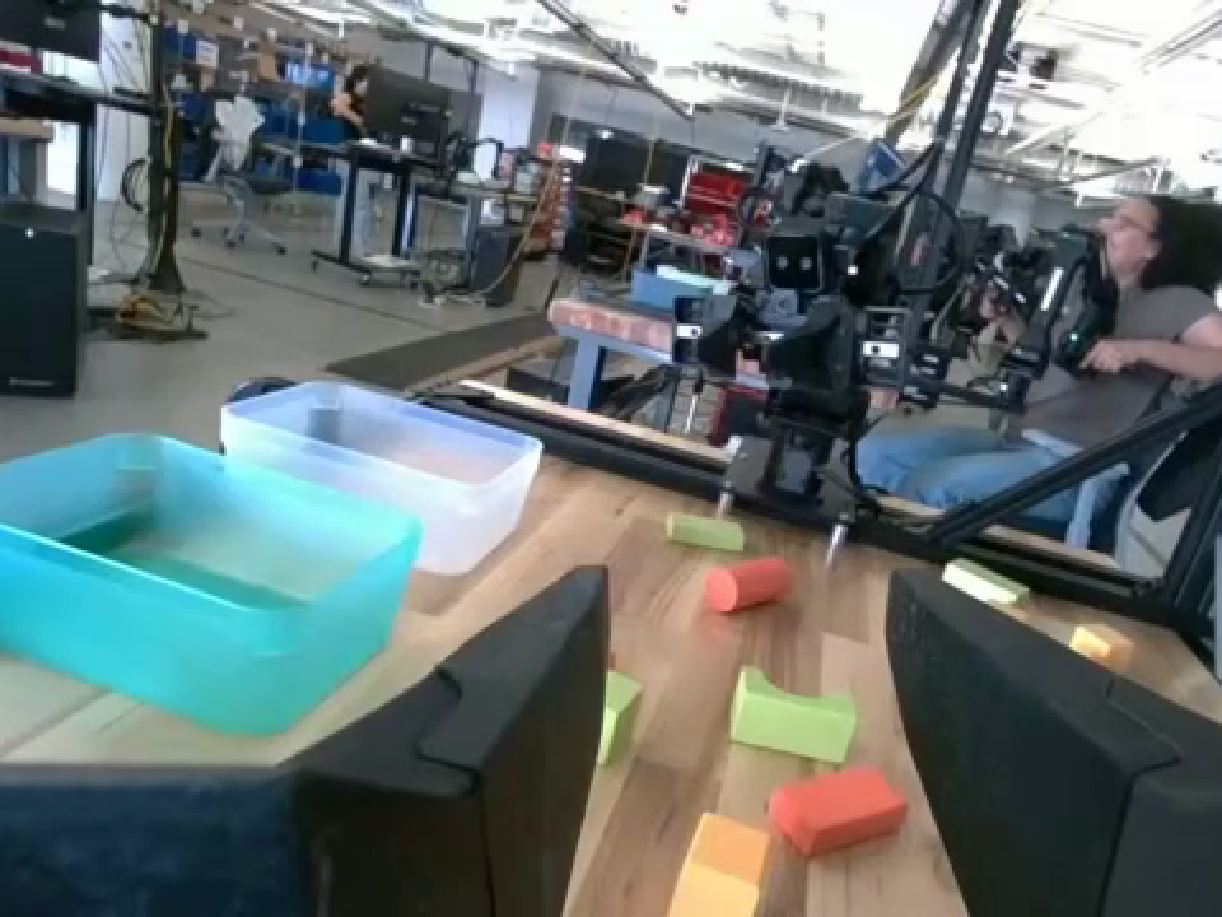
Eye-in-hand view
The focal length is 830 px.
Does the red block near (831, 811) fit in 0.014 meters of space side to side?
No.
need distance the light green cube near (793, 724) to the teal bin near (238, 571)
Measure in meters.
It's about 0.319 meters.
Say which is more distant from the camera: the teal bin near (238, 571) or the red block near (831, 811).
The teal bin is farther.
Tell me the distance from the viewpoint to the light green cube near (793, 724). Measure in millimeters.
It's about 424 millimeters away.
